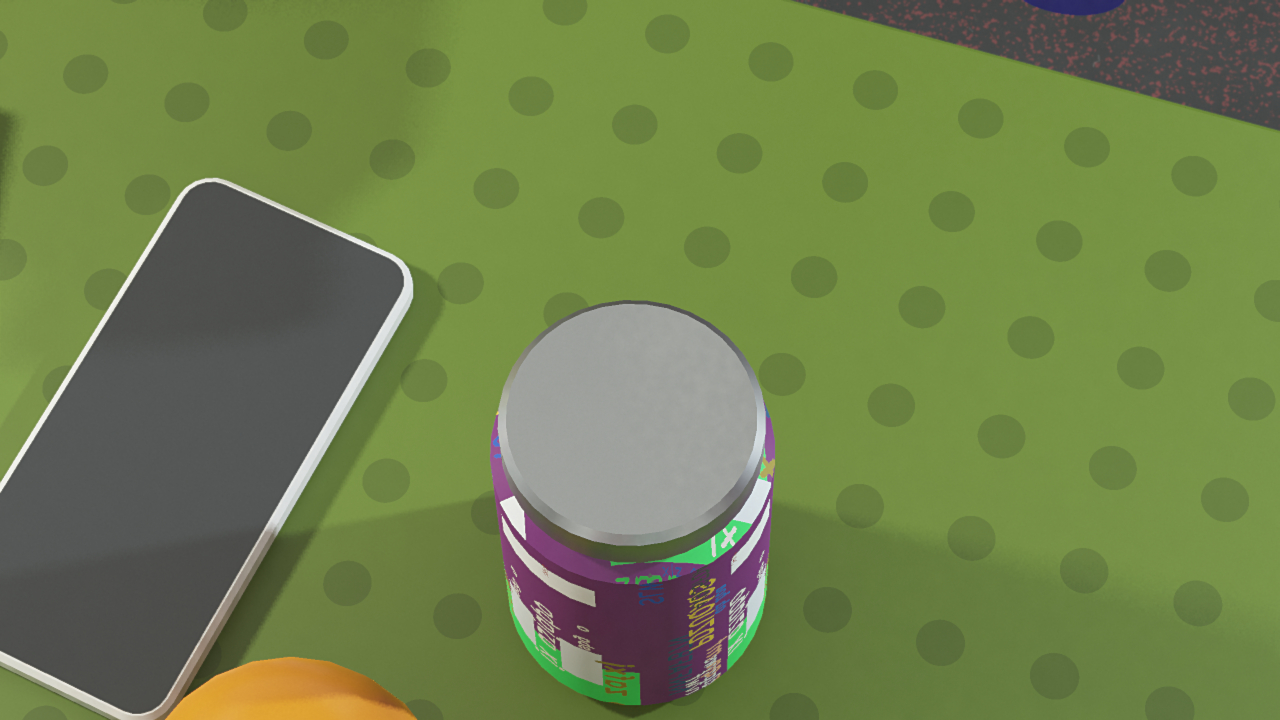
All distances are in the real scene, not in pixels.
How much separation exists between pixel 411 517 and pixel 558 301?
75 millimetres

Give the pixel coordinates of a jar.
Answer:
(634, 500)

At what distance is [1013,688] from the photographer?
870 mm

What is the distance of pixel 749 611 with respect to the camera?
2.774 ft

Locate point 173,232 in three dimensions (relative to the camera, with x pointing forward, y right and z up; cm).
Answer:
(91.9, -13.0, 3.5)

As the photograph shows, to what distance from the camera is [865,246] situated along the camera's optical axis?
925mm

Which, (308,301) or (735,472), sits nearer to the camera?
(735,472)

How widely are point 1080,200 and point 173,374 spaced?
10.14 inches

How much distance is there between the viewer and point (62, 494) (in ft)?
2.91

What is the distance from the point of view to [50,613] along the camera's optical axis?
0.87m

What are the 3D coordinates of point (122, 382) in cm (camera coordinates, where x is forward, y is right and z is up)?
(90.1, -14.1, -0.6)

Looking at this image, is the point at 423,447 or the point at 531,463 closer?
the point at 531,463

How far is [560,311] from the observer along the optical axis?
0.92 metres

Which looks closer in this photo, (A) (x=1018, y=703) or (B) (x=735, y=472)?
(B) (x=735, y=472)

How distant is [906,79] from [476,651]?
21.0 centimetres

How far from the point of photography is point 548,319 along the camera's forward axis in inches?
36.07

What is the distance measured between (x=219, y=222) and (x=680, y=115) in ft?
0.44

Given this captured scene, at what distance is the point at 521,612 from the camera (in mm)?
847
